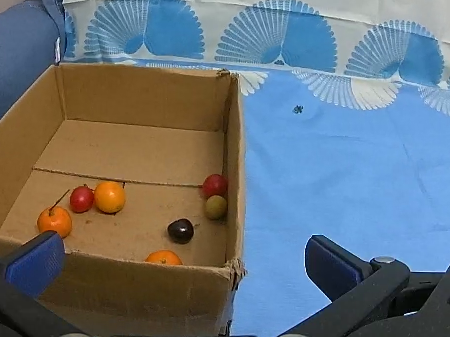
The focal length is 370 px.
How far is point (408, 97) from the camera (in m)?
0.73
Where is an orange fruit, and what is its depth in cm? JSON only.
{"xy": [110, 194], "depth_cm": 43.3}
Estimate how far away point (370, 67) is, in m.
0.79
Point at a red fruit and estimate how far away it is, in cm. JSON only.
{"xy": [82, 196], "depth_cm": 43.6}
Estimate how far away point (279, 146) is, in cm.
59.7
